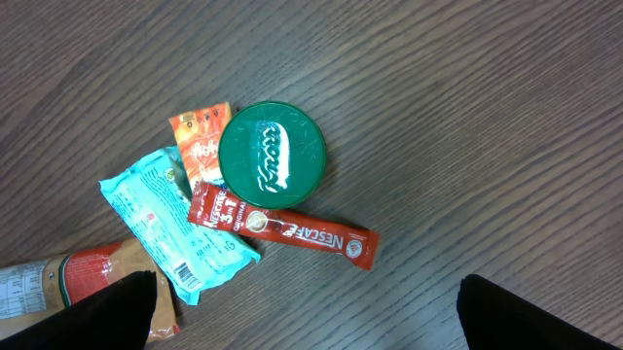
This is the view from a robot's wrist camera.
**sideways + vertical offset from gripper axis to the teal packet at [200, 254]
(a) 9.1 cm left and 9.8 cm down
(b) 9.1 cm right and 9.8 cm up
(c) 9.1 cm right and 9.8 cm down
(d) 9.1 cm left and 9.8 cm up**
a

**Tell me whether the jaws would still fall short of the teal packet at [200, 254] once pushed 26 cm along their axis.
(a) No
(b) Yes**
a

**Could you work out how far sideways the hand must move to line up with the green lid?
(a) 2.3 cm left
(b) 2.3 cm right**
a

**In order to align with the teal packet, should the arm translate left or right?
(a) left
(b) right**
a

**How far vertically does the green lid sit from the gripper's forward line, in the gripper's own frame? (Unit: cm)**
0.6 cm up

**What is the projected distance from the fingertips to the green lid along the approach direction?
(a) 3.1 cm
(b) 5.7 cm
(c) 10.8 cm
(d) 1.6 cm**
c

